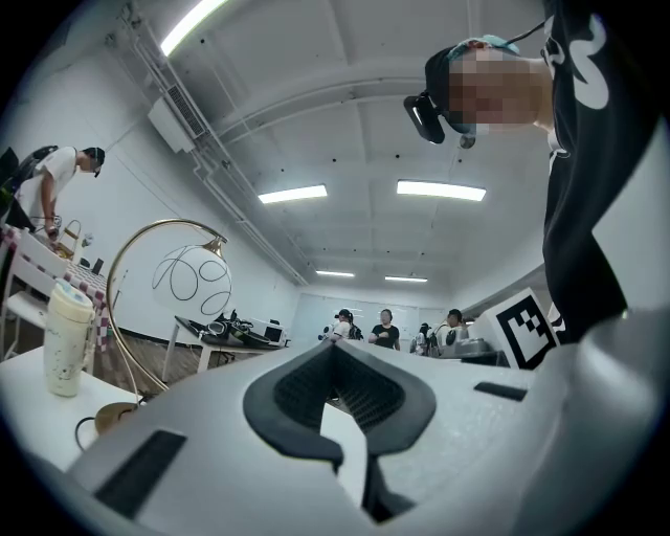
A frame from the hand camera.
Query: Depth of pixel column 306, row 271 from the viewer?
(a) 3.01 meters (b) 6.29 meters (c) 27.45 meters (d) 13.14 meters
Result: (b)
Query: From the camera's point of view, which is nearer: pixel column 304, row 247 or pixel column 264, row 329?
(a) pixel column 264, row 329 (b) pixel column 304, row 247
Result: (a)
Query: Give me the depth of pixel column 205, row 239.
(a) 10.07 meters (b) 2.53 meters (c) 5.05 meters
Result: (b)
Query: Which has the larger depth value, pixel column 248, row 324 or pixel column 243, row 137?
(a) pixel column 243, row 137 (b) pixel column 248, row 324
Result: (a)
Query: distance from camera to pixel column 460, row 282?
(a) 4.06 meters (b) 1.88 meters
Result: (a)
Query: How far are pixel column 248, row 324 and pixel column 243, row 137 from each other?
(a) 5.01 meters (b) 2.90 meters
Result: (b)
